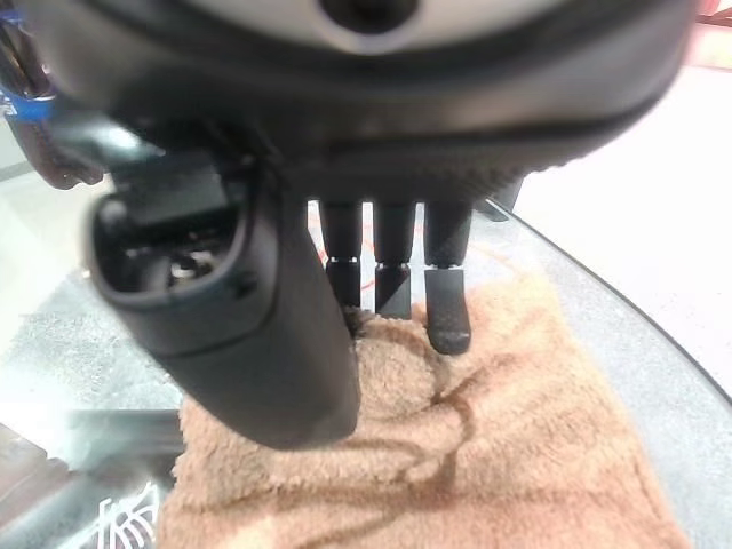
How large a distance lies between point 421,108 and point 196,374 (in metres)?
0.06

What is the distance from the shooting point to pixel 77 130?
0.05 m

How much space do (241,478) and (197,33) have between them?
4.61 inches

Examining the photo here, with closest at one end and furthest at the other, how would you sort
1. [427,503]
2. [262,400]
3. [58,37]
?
[58,37], [262,400], [427,503]

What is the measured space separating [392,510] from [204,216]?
4.24 inches

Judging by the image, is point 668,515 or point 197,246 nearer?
point 197,246

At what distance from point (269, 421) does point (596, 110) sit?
0.08 meters

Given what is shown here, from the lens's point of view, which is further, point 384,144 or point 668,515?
point 668,515

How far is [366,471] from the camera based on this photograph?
0.381 ft

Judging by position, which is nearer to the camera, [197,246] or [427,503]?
[197,246]

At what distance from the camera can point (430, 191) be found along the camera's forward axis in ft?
0.22

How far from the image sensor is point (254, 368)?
62mm

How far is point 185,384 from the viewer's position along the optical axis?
6.1cm

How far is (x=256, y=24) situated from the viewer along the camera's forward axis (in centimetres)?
4.1

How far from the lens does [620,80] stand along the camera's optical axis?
0.05 metres

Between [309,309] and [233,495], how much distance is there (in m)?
0.08

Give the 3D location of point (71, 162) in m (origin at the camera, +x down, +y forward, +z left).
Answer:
(-0.111, 0.310, 0.261)

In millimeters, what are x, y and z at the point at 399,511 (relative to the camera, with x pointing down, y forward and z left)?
(73, 112, -12)

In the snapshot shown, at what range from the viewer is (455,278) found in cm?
14.0

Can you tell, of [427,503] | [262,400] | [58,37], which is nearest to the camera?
[58,37]

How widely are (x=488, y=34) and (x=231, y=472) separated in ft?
0.42

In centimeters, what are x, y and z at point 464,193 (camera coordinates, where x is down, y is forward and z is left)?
(-1.9, 7.0, -2.1)

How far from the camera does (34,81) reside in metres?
0.28
